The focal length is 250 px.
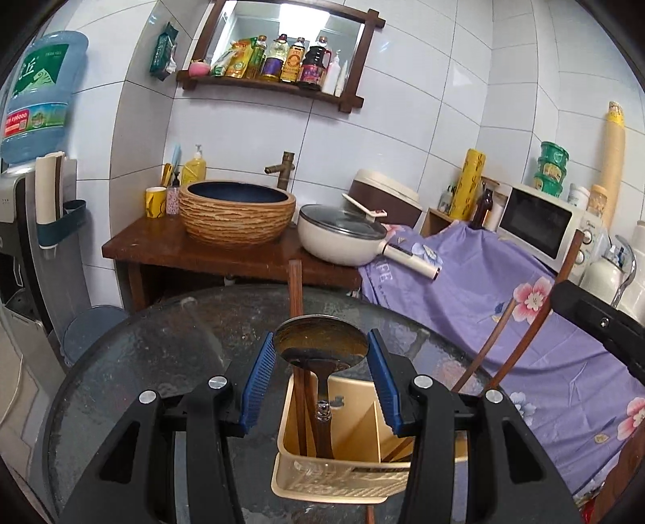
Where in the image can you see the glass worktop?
(161, 343)

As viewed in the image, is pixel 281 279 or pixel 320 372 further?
pixel 281 279

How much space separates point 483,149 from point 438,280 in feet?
2.930

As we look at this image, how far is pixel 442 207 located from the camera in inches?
45.16

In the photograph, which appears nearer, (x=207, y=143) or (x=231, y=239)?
(x=231, y=239)

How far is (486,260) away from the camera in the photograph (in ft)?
2.564

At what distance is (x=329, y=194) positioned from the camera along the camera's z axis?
1058 millimetres

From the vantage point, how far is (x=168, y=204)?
79.2 cm

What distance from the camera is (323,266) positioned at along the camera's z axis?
72.4 cm

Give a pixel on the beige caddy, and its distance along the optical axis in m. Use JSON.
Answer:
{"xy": [335, 480], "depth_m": 0.131}

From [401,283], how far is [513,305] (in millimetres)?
566

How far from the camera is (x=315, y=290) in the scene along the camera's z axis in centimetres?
60.5

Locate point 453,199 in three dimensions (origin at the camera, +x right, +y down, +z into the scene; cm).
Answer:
(63.7, -34.8, 104.2)

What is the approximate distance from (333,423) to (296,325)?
136 millimetres

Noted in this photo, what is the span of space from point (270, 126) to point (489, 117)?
1.142m

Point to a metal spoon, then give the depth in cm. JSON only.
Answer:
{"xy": [321, 343], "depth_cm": 12.0}

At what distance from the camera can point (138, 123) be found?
1.754ft

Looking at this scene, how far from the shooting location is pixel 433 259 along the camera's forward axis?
717 millimetres

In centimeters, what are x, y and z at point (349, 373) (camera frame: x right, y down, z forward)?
(4.5, 16.8, 38.5)

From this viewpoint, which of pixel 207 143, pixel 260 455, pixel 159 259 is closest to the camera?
pixel 260 455
